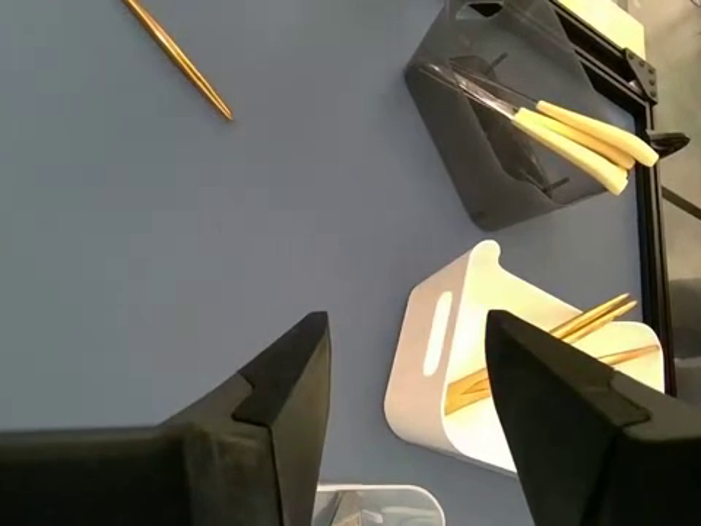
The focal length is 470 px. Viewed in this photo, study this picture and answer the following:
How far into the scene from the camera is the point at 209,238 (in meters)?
0.32

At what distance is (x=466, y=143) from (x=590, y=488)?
0.36 m

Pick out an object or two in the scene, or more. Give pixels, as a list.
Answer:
- white tray (476, 363)

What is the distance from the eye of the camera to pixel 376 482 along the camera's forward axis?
1.051ft

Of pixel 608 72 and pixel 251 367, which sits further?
pixel 608 72

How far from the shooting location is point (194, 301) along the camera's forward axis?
0.992 ft

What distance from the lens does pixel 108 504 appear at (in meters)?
0.04

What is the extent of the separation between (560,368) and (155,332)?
261 mm

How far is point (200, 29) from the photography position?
1.191 ft

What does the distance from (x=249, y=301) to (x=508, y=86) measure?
1.028 feet

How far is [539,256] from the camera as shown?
45.4 cm

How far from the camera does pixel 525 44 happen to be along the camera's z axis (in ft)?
1.48

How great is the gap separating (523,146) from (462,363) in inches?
8.26

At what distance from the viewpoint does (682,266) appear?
6.918 ft

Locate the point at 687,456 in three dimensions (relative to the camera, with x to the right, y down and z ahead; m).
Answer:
(0.034, 0.020, 0.047)

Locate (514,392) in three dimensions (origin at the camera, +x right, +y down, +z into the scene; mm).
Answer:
(31, 24, 89)

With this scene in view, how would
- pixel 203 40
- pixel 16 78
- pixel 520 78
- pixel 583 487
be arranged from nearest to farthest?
pixel 583 487, pixel 16 78, pixel 203 40, pixel 520 78

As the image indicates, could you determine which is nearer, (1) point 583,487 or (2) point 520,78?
(1) point 583,487
